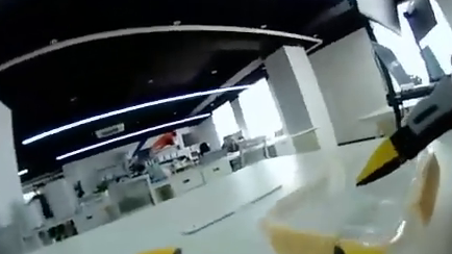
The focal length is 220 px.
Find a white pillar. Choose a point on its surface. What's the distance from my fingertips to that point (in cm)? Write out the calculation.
Where the fingertips would meet: pixel (250, 231), depth ≈ 12.4 cm
White pillar: pixel (300, 102), depth ≈ 460.4 cm
Forward = object depth − fingertip depth = 460.4 − 12.4 = 448.0 cm
Right of the fingertips ≈ 98.5 cm
Down from the fingertips ≈ -102.2 cm
Distance = √(forward² + right² + down²) = √(448.0² + 98.5² + (-102.2)²) = 469.9 cm
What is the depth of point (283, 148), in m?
3.376
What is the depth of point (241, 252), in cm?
30.6
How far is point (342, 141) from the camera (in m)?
5.116
